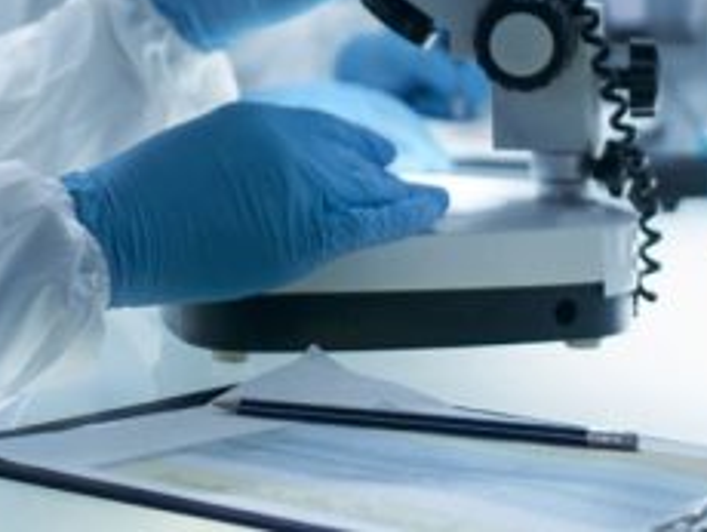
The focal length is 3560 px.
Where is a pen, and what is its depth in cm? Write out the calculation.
Position in the image: (444, 425)
Endpoints: (235, 407), (637, 441)
Apparent size = sqrt((637 - 235)**2 + (441 - 407)**2) = 403 px
Real size ~ 16.0 cm
Depth = focal length * real size / apparent size = 3560 * 16.0 / 403 = 141.3 cm
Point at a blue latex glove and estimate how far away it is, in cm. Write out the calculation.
Position in the image: (244, 204)
Endpoints: (84, 226), (447, 195)
Apparent size = sqrt((447 - 84)**2 + (226 - 195)**2) = 364 px
Real size ~ 15.3 cm
Depth = focal length * real size / apparent size = 3560 * 15.3 / 364 = 149.6 cm
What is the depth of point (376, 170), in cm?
154.9
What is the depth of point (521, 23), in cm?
157.4
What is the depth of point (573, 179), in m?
1.606
